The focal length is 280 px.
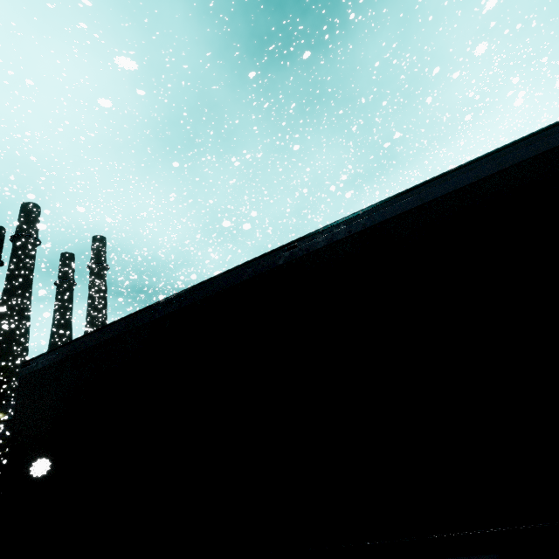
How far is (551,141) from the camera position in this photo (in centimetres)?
245

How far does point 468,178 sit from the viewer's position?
2.64 m

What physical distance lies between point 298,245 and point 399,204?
1.14 meters

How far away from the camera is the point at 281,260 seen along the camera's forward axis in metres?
3.19

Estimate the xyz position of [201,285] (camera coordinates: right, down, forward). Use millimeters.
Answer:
(-1014, 74, 3627)

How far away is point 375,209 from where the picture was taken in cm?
298

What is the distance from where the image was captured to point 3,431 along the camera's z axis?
4094 centimetres

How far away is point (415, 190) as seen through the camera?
2.86 m

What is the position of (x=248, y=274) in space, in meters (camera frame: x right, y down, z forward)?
(-0.37, -0.06, 3.32)

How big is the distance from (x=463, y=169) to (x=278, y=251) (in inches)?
80.4

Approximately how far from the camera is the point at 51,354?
4.43 m

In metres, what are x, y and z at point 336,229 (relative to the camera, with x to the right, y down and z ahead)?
(0.63, -0.56, 3.09)

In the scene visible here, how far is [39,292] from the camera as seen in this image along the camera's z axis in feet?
25.5

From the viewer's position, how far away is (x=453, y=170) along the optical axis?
9.02ft
